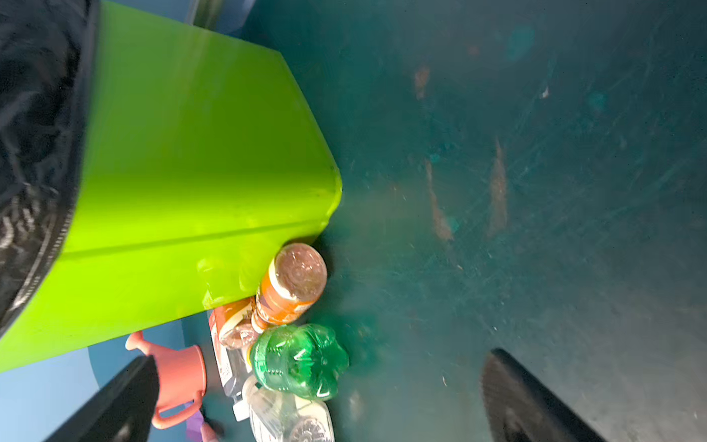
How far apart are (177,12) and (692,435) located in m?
0.571

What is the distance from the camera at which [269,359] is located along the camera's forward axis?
1.152 ft

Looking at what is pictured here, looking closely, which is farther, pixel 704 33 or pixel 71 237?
pixel 71 237

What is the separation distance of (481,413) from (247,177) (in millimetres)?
226

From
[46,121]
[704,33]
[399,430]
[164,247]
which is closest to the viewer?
[704,33]

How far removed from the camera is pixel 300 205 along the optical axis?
307mm

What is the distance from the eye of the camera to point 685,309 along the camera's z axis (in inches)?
6.93

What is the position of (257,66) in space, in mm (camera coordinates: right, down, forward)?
(-107, -163, 351)

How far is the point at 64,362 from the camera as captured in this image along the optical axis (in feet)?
2.303

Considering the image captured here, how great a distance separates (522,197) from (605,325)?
0.070 m

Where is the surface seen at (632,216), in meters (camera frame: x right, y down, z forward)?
(0.131, -0.004, 0.183)

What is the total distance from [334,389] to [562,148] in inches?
10.24

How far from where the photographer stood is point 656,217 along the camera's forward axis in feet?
0.582

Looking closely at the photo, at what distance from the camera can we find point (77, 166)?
0.183 meters

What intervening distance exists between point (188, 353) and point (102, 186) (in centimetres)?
60.2

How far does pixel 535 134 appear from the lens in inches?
8.18

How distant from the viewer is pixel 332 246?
1.168ft

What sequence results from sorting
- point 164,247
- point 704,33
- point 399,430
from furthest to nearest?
point 399,430
point 164,247
point 704,33

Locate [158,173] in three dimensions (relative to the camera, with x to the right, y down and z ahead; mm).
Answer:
(-135, -31, 215)

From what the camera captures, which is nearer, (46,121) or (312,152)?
(46,121)

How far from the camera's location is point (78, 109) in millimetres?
193

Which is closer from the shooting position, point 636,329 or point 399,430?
point 636,329

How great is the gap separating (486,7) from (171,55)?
260 millimetres
